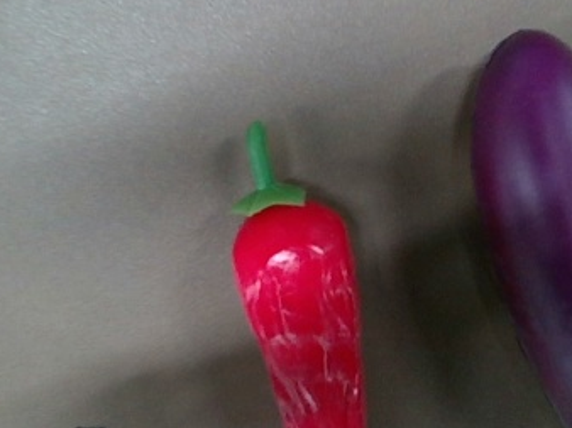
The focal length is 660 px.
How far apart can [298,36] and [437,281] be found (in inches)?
3.07

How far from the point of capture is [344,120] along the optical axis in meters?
0.17

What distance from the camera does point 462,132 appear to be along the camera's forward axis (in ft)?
0.58

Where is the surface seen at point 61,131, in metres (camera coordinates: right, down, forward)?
(-0.057, -0.021, 0.172)

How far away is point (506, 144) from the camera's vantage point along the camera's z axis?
14.9 cm

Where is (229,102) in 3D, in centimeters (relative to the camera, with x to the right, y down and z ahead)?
(-1.4, -2.9, 17.2)

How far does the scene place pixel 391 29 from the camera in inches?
6.66

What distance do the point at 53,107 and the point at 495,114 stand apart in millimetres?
110

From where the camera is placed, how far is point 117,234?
0.585ft

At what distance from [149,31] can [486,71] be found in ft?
0.28

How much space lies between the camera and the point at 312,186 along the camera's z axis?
178 millimetres

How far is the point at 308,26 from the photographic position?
0.553 feet

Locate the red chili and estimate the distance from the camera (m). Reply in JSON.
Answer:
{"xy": [303, 369], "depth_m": 0.162}

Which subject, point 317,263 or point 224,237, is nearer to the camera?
point 317,263

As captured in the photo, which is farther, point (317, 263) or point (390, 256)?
point (390, 256)

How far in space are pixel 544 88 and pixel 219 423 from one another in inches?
4.97

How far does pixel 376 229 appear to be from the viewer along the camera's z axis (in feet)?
0.59
